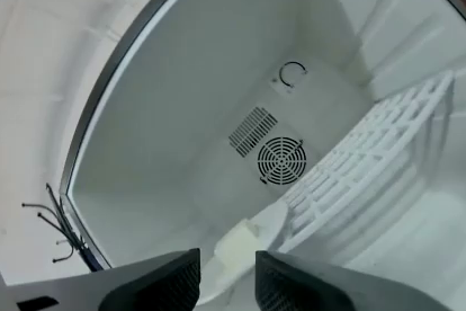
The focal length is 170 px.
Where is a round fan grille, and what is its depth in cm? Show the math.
Pixel: (279, 158)
Opposite edges: (257, 161), (306, 161)
Apparent size = 306 − 257 = 49 px
Real size ≈ 8.8 cm
Depth = focal length × real size ÷ apparent size = 170 × 8.8 ÷ 49 = 30.5 cm
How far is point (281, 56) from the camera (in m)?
0.270
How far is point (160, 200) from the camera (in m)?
0.295
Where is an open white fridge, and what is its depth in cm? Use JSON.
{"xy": [200, 101], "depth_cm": 23.9}
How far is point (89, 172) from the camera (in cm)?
17.6
